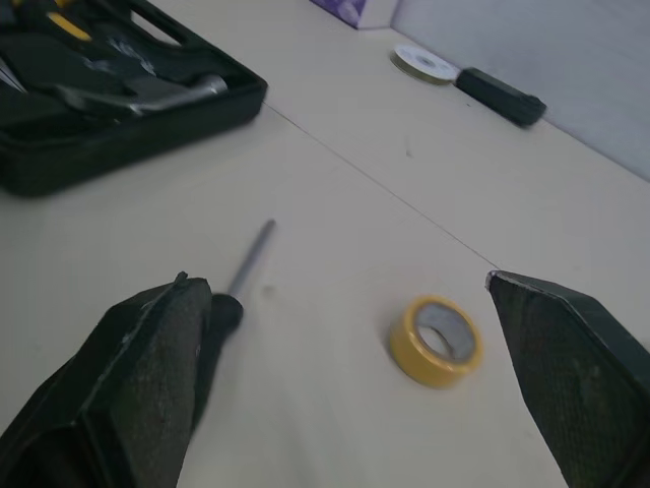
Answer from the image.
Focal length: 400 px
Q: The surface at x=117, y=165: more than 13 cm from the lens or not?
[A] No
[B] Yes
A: B
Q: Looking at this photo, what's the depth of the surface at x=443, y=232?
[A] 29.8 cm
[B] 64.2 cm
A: A
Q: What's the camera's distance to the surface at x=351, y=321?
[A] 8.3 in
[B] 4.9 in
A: A
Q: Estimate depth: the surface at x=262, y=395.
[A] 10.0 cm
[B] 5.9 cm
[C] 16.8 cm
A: C
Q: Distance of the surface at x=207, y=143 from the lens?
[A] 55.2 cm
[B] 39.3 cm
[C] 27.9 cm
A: C
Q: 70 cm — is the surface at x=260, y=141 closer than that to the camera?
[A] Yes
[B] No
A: A
